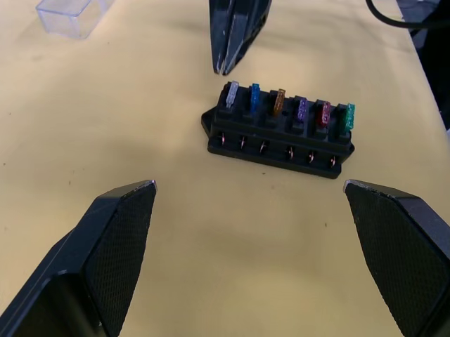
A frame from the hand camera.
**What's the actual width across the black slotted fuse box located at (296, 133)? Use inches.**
2.1

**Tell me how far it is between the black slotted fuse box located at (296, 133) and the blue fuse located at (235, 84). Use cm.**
5.7

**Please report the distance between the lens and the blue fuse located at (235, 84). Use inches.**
7.9

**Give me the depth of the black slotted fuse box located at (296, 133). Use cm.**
19.0

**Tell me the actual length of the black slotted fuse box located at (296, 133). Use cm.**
11.1

